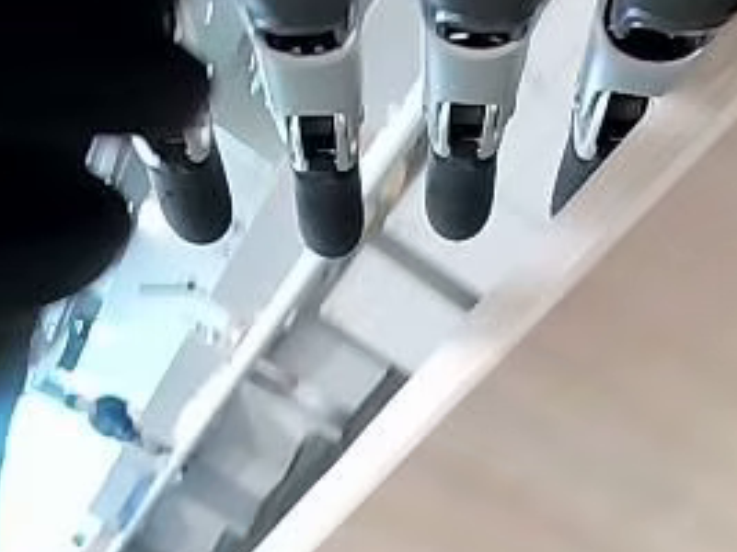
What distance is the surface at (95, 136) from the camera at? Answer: 6.9 cm
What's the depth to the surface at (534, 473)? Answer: 14.5 cm
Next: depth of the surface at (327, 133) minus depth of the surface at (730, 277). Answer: 3.6 cm
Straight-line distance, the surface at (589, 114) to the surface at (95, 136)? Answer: 9.9 cm
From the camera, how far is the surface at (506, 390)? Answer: 13.8 cm
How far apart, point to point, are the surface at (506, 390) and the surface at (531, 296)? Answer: 1.5 cm
